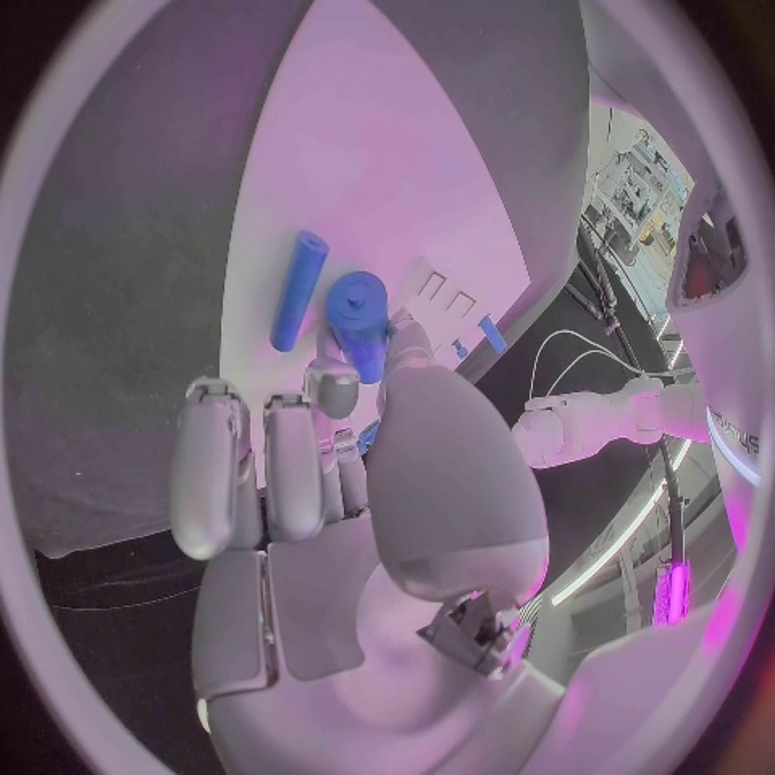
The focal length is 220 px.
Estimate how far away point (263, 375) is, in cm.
13.3
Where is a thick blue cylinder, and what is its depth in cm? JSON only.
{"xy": [307, 259], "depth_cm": 7.8}
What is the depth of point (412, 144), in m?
0.075
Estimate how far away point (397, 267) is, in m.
0.130
